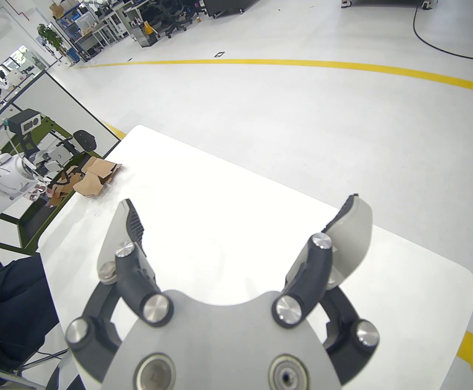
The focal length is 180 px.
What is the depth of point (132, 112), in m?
2.169
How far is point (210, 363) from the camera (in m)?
0.045
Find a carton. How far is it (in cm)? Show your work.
Location: (96, 178)
Edges: (82, 195), (106, 160)
Span in the image = √((106 - 82)² + (195 - 160)²) = 42 px
Physical span ≈ 14.0 cm
Distance = focal length · physical span / span in the image = 180 · 14.0 / 42 = 60.0 cm
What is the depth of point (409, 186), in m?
0.819
